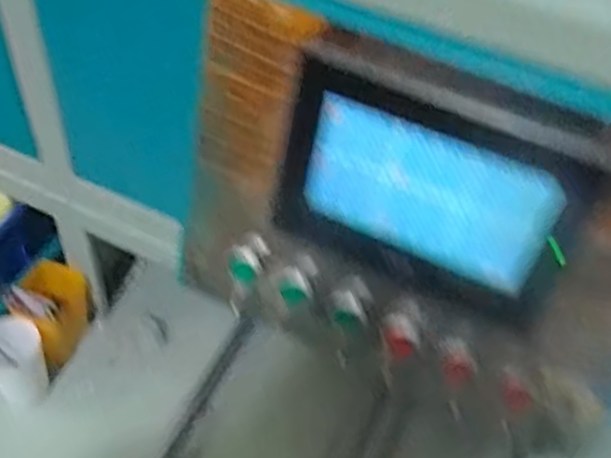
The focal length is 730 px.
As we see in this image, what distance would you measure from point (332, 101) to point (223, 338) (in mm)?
454

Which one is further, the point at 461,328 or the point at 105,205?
the point at 105,205

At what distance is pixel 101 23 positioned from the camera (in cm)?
66.7

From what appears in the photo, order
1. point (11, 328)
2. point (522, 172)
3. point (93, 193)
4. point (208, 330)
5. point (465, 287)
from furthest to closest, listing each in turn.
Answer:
point (208, 330)
point (11, 328)
point (93, 193)
point (465, 287)
point (522, 172)

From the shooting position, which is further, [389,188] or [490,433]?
[490,433]

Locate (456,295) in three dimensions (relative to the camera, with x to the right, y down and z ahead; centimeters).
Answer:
(10.6, 4.7, 51.3)

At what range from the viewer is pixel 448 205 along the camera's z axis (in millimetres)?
475

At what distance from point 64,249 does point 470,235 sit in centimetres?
52.6

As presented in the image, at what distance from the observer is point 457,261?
0.49m

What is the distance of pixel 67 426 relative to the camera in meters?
0.82

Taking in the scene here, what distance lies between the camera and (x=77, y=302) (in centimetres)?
85.7

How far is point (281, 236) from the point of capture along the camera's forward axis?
549mm

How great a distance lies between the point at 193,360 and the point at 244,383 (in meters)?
0.08

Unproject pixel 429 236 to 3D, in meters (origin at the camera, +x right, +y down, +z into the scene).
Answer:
(0.083, 0.005, 0.490)

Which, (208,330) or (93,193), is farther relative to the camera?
(208,330)

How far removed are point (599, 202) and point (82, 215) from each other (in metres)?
0.50

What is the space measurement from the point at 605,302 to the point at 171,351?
0.54m

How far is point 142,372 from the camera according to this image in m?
0.87

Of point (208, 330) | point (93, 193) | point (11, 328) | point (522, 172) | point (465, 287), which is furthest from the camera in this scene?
point (208, 330)

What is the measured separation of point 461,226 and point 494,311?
0.07m

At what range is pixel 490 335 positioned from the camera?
52.7cm

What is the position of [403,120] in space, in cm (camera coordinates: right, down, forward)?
(6.1, -6.8, 45.7)

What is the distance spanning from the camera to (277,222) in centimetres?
53.6
